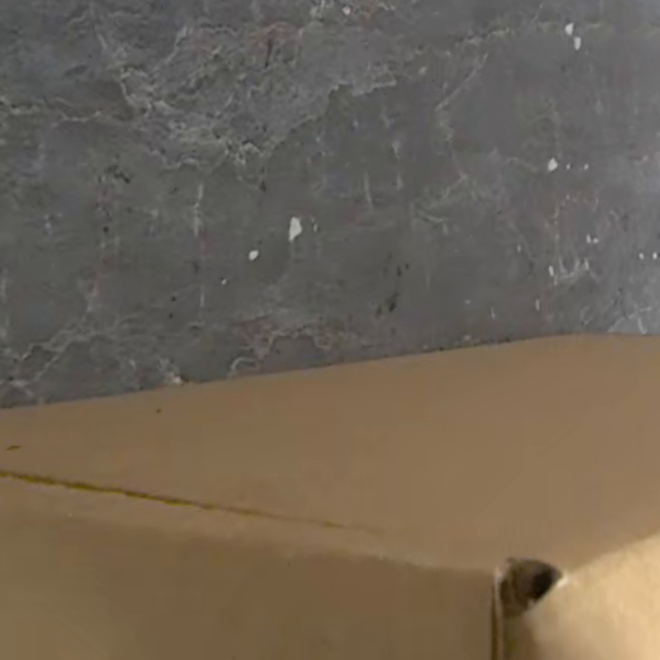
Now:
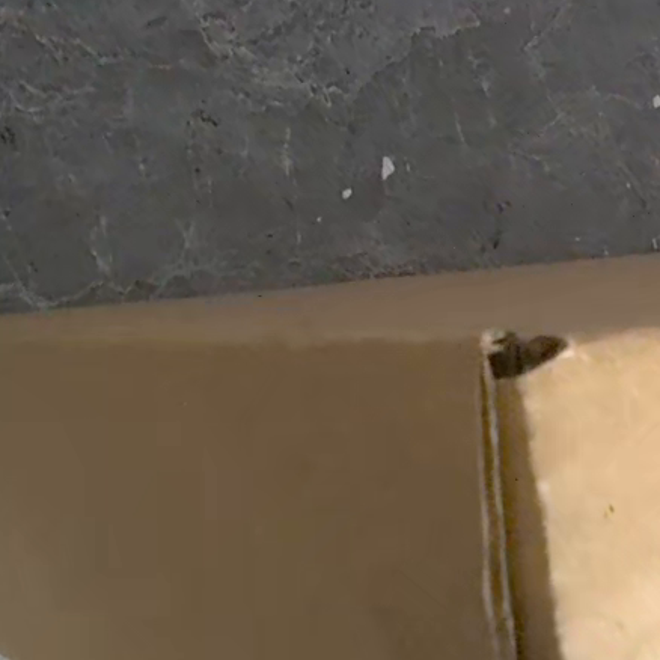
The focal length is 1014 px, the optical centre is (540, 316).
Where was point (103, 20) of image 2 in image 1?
[19, 67]
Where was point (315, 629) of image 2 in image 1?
moved
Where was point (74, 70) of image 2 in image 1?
out of view
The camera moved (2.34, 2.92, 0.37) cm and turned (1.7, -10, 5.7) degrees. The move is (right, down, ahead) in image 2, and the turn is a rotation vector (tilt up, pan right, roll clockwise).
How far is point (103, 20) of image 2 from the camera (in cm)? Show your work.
In image 1: (19, 67)
Lens distortion: small, but non-square pixels can throw off triangulation
Depth ~ 22.9 cm
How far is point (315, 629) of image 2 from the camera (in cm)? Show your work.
In image 1: it moved, so can't triangulate
Depth ~ 10.3 cm
